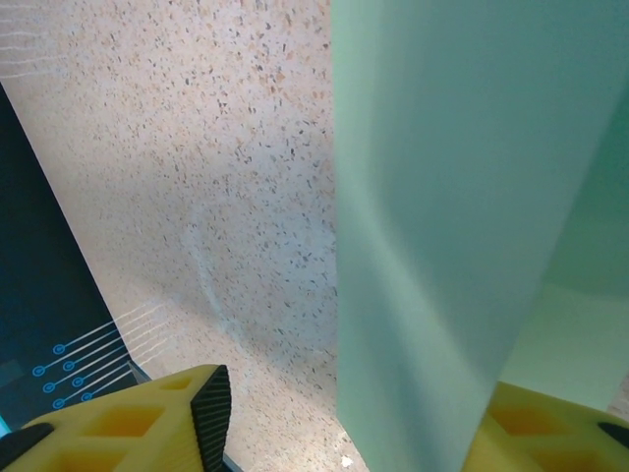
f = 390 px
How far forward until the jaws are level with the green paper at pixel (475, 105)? It's 0.031 meters.
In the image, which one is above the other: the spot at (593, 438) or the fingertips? In the image, the fingertips are above the spot at (593, 438).
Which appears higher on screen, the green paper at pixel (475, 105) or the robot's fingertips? The green paper at pixel (475, 105) is higher in the picture.
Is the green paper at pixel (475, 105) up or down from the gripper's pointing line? Move up.
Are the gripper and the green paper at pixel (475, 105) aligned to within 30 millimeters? no
